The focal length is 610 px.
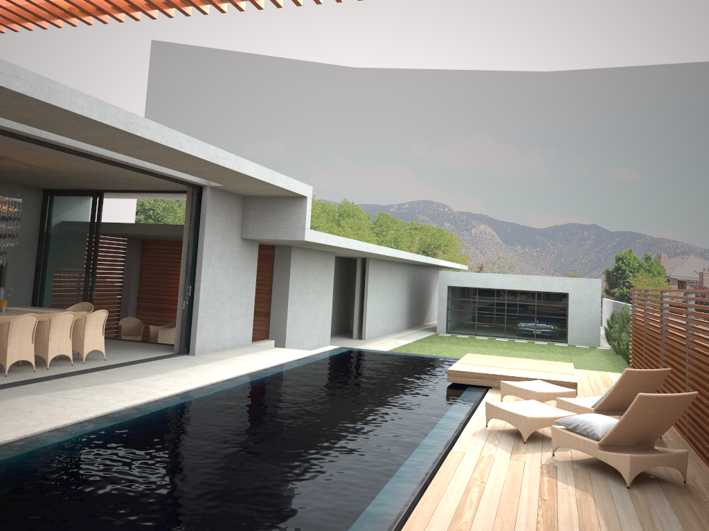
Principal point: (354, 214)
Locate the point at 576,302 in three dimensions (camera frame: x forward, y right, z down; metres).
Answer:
(25.65, 9.30, 3.71)

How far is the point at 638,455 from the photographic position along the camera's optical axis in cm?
528

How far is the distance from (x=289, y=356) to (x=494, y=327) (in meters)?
16.4

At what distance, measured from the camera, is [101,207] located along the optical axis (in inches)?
539

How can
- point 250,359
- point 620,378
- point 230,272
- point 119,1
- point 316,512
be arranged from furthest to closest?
point 230,272
point 250,359
point 620,378
point 316,512
point 119,1

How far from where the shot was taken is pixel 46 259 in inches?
549

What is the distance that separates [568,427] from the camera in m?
6.02

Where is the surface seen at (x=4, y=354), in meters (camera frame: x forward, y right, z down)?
(8.52, -4.87, 1.95)

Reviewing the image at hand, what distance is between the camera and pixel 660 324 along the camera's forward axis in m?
8.94

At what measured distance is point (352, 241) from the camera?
1570 cm

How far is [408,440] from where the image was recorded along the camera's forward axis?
6424 mm

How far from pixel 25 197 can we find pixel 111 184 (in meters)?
2.55

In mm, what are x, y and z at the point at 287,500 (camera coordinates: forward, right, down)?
(4560, -498, 2140)

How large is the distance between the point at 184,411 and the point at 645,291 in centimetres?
804

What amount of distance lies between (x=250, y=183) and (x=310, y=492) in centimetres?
728

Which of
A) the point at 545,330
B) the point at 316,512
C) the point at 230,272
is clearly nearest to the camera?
the point at 316,512

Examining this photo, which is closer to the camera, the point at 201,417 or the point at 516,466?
the point at 516,466

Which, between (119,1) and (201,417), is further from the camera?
(201,417)

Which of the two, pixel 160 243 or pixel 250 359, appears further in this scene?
pixel 160 243

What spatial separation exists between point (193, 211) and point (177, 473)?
7.33 m

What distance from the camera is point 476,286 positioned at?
27.0 m

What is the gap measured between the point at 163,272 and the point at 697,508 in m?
14.8

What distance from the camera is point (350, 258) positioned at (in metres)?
24.6
